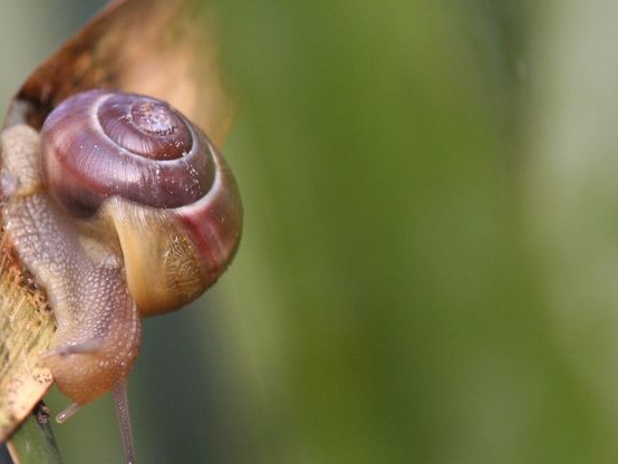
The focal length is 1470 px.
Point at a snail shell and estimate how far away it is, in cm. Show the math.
Location: (146, 191)
Opposite edges: (70, 97), (215, 280)
Size in pixels = √((215 − 70)² + (280 − 97)²) = 233 px
True size ≈ 1.9 cm
Depth = focal length × true size / size in pixels = 1470 × 1.9 / 233 = 12.0 cm
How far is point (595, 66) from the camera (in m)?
0.081
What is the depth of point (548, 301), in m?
0.076
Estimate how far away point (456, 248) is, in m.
0.074
